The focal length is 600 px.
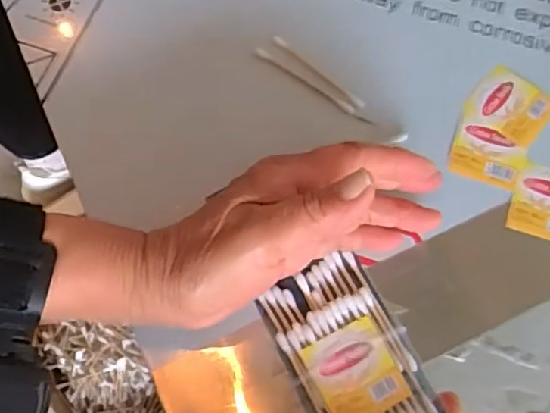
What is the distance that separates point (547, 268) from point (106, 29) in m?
0.296

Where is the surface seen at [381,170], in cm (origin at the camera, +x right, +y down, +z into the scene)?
(5.1, -1.7, 28.9)

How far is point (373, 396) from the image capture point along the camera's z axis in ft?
0.971

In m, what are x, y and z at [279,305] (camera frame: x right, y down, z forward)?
(0.002, 0.052, 0.318)

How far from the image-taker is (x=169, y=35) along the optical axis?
1.255 feet

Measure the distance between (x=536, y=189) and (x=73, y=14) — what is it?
300 mm

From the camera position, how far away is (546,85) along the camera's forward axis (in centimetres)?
36.5

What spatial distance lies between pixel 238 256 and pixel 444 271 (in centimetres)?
13.7

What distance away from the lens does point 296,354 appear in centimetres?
30.5

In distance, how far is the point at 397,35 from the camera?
1.239 ft

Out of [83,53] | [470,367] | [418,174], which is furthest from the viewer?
[470,367]

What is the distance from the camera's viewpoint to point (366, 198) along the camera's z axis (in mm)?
255

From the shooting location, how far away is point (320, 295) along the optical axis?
1.041 feet

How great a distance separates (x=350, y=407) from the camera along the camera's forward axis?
0.964 feet

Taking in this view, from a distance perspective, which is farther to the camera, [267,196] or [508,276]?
[508,276]

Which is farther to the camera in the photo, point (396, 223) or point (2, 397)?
point (396, 223)

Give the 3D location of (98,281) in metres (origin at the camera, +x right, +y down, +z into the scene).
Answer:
(-0.074, 0.031, 0.252)

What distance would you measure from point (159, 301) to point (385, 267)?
0.131 metres

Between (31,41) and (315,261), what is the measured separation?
8.78 inches

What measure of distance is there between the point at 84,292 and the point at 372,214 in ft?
0.484

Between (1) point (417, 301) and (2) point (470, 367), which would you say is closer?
(1) point (417, 301)

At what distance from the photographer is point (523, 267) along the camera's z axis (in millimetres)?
329

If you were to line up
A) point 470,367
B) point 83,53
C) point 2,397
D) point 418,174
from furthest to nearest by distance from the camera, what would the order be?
1. point 470,367
2. point 83,53
3. point 418,174
4. point 2,397
